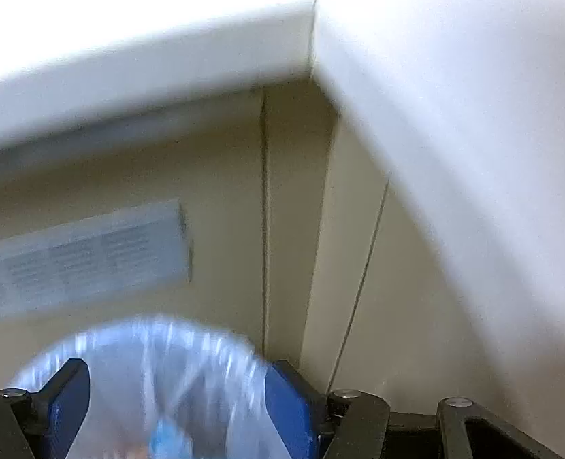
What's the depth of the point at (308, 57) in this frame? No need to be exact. approximately 249 mm
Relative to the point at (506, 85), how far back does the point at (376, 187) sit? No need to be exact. approximately 91 mm
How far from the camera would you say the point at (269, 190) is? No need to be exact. approximately 348 mm
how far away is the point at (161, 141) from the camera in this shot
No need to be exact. approximately 285 mm
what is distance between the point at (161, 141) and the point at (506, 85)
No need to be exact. approximately 189 mm
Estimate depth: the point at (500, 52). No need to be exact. approximately 207 mm
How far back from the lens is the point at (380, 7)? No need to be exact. approximately 227 mm
